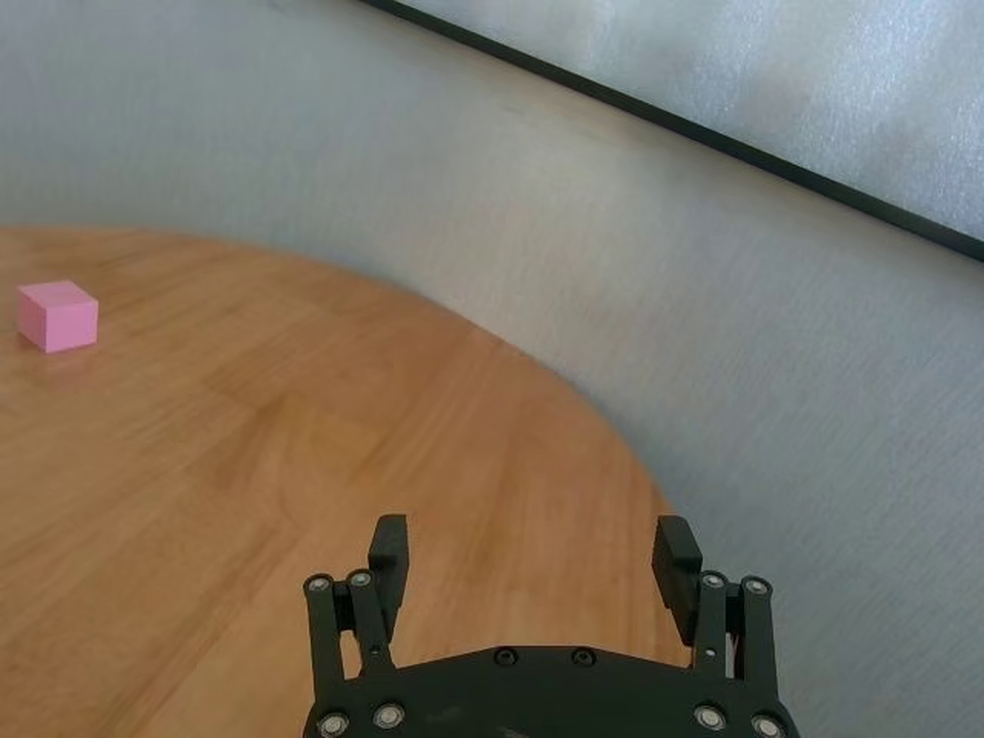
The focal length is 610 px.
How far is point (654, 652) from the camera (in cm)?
32.8
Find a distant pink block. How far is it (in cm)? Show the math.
Position in the image: (60, 317)
Endpoints: (57, 282), (57, 351)
Span in pixels = 351 - 282 = 69 px
Actual span ≈ 4.4 cm
Distance from the camera = focal length * actual span / span in pixels = 610 * 4.4 / 69 = 38.9 cm
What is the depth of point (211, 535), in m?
0.29
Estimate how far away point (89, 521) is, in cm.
27.7
